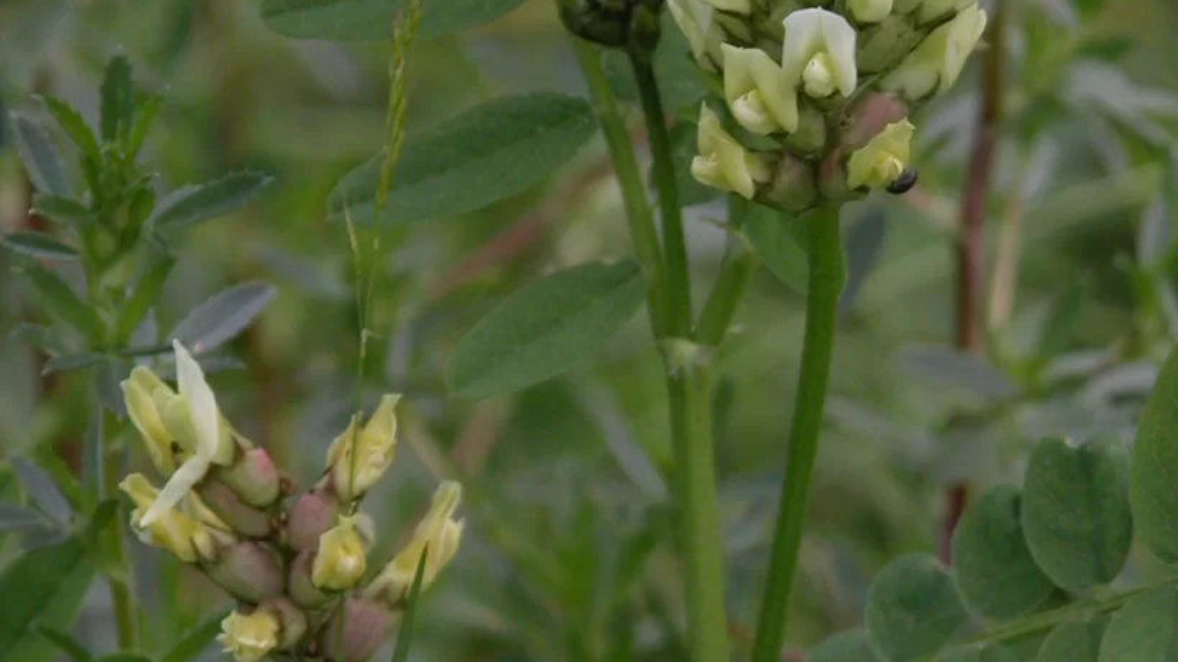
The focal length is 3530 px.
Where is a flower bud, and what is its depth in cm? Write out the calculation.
Pixel: (422, 544)
Opposite edges: (383, 600), (459, 484)
Size in the image = sqrt((459 - 383)^2 + (600 - 484)^2) = 139 px
Real size ≈ 1.3 cm
Depth = focal length * real size / size in the image = 3530 * 1.3 / 139 = 33.0 cm
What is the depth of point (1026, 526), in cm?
35.3
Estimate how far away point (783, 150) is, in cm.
31.8
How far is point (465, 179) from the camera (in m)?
0.367
